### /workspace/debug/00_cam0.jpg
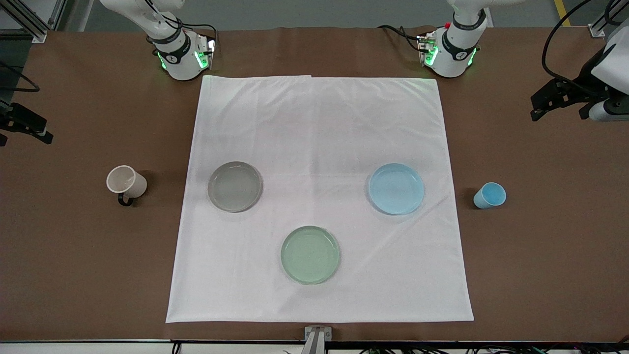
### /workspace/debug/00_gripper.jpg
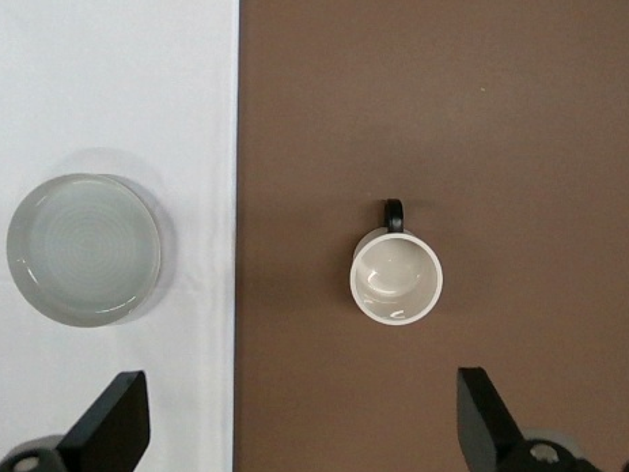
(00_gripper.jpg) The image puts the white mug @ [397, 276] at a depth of 0.62 metres.
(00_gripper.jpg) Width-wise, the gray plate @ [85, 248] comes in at 0.19 metres.
